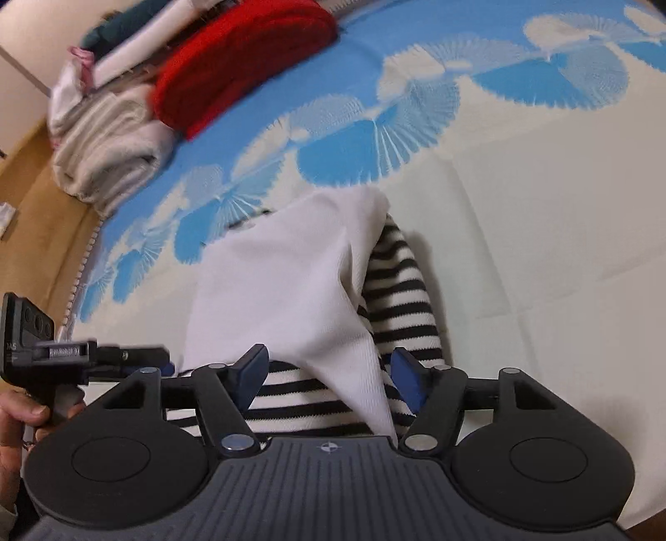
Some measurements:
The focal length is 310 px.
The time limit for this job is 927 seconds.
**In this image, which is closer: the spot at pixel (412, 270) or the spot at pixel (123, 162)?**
spot at pixel (412, 270)

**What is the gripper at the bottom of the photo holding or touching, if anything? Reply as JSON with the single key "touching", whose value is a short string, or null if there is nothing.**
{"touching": "white and black striped cloth"}

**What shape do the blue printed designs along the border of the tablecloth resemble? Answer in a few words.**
Fans or scallop shells

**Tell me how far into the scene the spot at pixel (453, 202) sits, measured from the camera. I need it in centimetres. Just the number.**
27.7

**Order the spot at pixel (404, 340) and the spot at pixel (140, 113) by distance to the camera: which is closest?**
spot at pixel (404, 340)

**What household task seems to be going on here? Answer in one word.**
Folding

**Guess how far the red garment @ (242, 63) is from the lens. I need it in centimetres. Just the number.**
68.6

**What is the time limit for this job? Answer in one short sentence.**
The time limit is 927 seconds.

